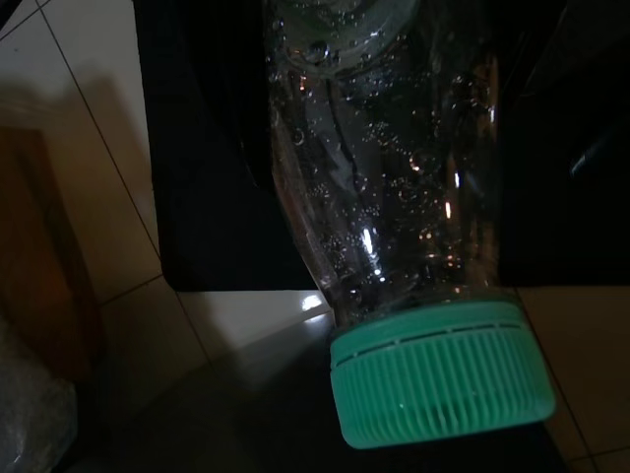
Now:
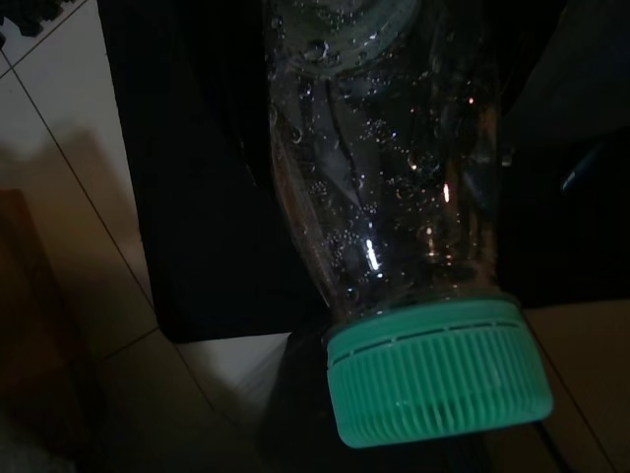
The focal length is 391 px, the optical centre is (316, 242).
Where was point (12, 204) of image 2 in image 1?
[31, 142]
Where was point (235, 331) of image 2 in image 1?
[235, 285]
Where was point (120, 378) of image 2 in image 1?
[122, 321]
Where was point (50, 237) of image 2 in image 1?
[66, 179]
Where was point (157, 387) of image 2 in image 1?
[156, 332]
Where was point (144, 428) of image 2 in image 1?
[141, 370]
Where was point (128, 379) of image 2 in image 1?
[130, 323]
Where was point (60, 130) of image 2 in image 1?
[82, 74]
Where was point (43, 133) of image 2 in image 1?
[66, 75]
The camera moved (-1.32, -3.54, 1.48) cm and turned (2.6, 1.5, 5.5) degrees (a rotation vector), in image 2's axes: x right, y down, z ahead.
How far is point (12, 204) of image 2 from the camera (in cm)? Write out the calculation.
In image 1: (31, 142)
Lens distortion: small
Without the rotation = (31, 142) rotated by (-2.6, -1.5, -5.5) degrees = (10, 187)
Shift in y = 187 - 204 = -17 px
Pixels from centre = 187 - 242 = -55 px
Depth = (focal length × move down - pixels from centre × move ahead) / shift = (391 × (-3.54) - (-55) × 1.48) / (-17) = (-1384.14 - (-81.4)) / (-17) = -1302.74 / (-17) = 76.6 cm
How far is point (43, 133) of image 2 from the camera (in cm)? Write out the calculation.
In image 1: (66, 75)
Lens distortion: small
Without the rotation = (66, 75) rotated by (-2.6, -1.5, -5.5) degrees = (42, 118)
Shift in y = 118 - 133 = -15 px
Pixels from centre = 118 - 242 = -124 px
Depth = (focal length × move down - pixels from centre × move ahead) / shift = (391 × (-3.54) - (-124) × 1.48) / (-15) = (-1384.14 - (-183.52)) / (-15) = -1200.62 / (-15) = 80.0 cm
